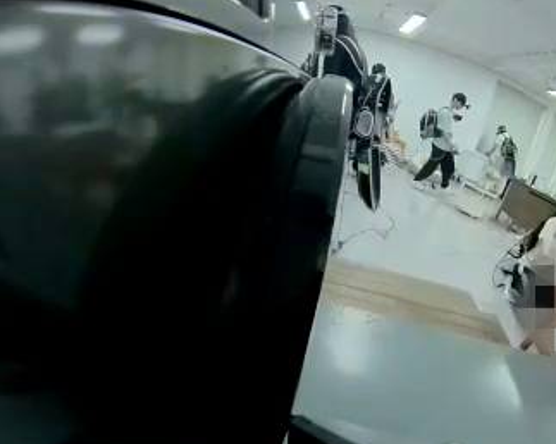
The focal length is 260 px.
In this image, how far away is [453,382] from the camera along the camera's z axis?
691 millimetres

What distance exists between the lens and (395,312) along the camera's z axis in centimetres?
112.3

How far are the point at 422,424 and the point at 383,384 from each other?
0.564 ft

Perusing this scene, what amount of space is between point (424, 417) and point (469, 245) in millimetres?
2412

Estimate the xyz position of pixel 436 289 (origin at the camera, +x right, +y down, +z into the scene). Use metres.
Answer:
(0.991, 0.373, 1.454)

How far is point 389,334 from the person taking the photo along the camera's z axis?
88.2cm

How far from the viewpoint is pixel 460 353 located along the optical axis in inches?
32.07

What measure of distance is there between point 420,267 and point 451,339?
42.30 inches

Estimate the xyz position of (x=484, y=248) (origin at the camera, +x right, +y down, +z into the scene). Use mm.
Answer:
(2191, 160, 2411)

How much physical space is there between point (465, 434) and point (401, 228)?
216.0cm

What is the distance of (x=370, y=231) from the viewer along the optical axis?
7.643 ft

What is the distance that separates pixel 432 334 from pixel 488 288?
1366 millimetres

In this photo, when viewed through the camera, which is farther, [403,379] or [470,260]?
[470,260]

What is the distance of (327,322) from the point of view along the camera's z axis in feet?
2.96

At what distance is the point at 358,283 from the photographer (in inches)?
52.47

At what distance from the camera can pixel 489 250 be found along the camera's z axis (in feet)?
7.83

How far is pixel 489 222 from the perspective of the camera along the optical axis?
125.93 inches

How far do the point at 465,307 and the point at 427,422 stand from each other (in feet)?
3.27

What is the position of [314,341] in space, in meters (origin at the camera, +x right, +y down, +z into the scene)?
(0.129, 0.400, 0.814)
